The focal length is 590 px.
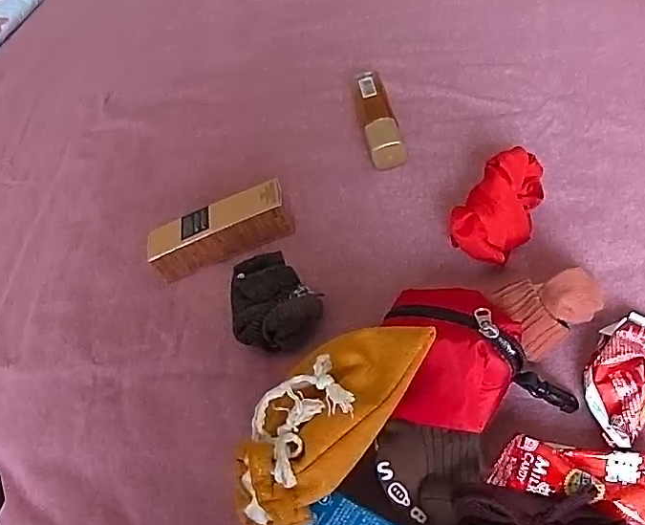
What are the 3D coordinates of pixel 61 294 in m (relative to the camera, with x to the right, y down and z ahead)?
(-0.260, 0.020, 0.544)

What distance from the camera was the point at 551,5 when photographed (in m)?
0.60

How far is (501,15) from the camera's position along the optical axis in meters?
0.60

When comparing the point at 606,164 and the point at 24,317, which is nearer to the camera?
the point at 606,164

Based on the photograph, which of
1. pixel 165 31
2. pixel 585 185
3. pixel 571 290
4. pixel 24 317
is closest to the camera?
pixel 571 290

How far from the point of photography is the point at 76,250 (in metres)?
0.57

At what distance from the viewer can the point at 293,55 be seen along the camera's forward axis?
0.66 metres

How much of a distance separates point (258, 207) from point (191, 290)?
0.09 metres

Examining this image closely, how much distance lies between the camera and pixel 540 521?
0.28m

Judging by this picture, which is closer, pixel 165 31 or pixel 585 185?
pixel 585 185

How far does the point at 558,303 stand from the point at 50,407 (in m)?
0.42

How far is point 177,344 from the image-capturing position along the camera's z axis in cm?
45.5

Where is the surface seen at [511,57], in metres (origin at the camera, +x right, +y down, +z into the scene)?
(0.178, -0.213, 0.551)

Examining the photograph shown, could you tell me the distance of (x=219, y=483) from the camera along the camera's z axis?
14.66 inches

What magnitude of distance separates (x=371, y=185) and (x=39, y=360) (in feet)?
1.11

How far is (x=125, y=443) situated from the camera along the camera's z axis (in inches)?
16.41

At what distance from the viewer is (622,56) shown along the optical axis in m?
0.52

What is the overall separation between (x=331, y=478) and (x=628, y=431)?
0.563 feet

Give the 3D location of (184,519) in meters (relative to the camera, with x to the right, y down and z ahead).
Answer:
(-0.100, 0.166, 0.364)

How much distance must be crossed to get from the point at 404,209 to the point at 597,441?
233 mm

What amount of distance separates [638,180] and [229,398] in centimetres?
35.5

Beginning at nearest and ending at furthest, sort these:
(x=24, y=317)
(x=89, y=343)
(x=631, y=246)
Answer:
1. (x=631, y=246)
2. (x=89, y=343)
3. (x=24, y=317)

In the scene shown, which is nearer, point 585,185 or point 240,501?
point 240,501
